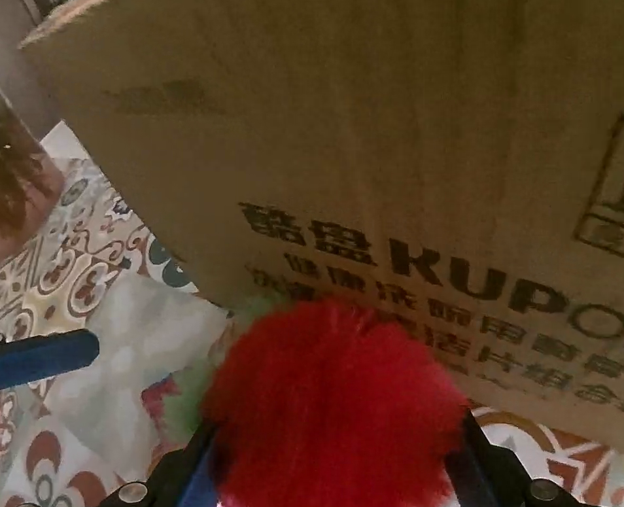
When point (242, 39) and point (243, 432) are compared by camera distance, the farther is point (243, 432).
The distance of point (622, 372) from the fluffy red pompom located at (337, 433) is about 3 inches.
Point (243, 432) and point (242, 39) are 3 inches apart.
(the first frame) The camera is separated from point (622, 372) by 3 inches.
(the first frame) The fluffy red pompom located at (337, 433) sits 3 inches from the camera.
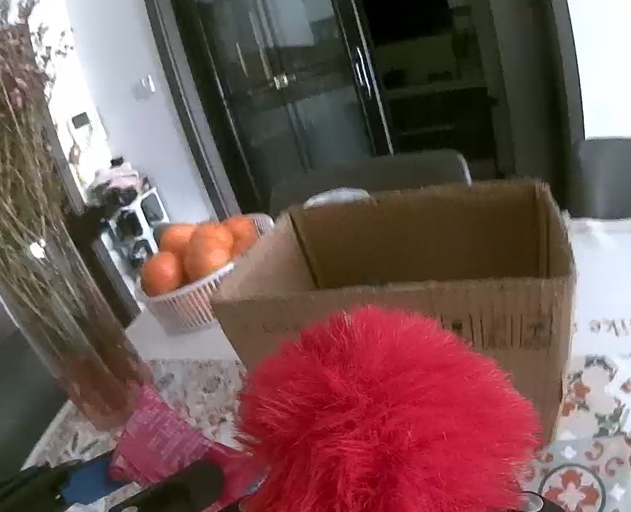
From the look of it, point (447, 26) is 97 inches from the camera.
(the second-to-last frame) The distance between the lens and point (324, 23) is 2 inches.
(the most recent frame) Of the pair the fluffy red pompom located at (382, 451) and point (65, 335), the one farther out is point (65, 335).
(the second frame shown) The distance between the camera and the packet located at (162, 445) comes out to 6 inches.
